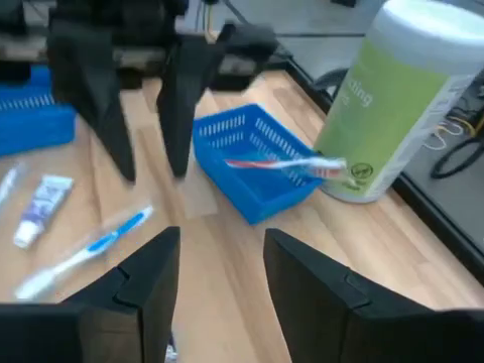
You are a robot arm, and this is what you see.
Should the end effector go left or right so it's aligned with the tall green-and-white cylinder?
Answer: right
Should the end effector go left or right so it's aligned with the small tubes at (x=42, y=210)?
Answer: left
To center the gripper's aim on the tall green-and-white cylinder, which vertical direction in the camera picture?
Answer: up
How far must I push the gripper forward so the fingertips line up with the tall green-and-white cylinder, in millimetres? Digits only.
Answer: 220
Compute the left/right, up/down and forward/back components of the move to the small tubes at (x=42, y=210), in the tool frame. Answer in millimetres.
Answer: left 175, down 92, forward 217
